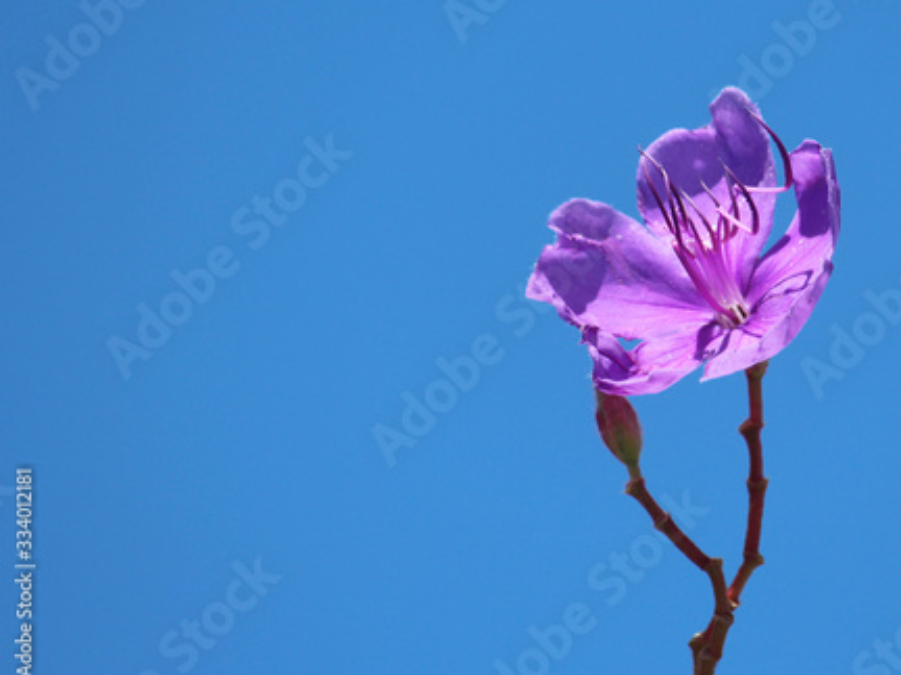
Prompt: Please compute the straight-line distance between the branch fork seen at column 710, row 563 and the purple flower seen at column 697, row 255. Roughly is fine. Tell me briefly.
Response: Estimated: 74 mm.

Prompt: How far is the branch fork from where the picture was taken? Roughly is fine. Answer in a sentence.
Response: It's roughly 379 mm from the lens.

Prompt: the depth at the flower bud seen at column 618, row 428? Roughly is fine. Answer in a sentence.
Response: The flower bud seen at column 618, row 428 sits about 390 mm away.

